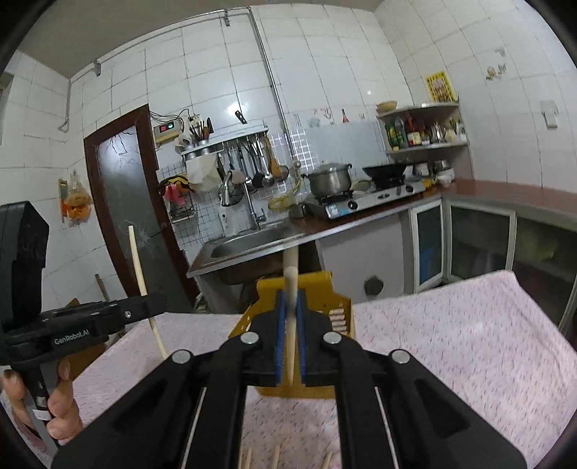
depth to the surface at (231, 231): 142.8 cm.
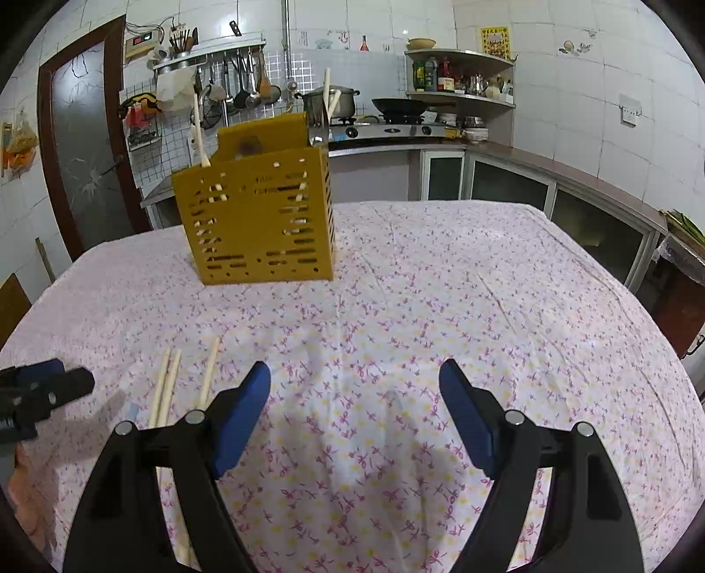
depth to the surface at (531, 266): 26.6 cm.
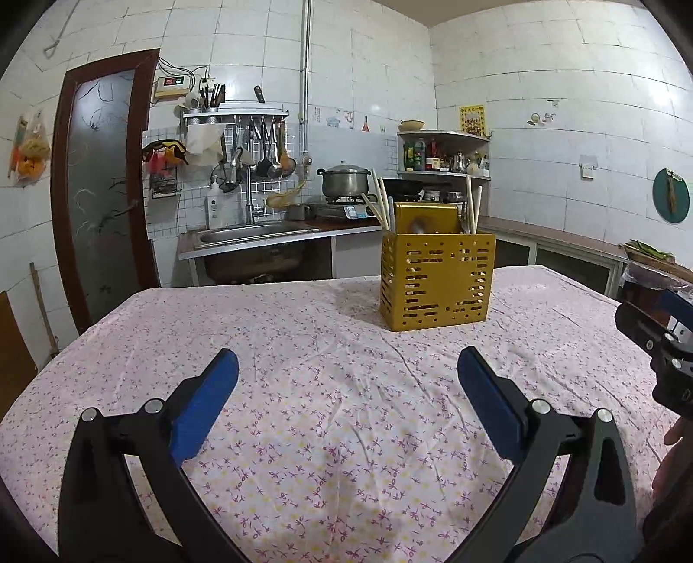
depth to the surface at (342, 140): 162.7 cm.
